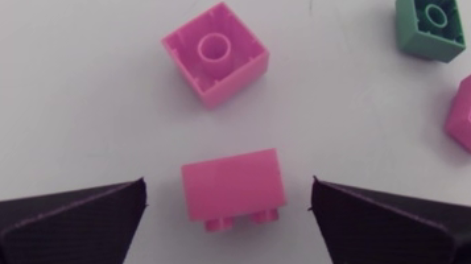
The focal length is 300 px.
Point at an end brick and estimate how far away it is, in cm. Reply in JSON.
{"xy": [234, 188], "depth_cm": 9.1}
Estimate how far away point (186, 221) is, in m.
0.119
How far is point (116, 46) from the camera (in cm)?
14.5
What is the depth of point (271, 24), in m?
0.142
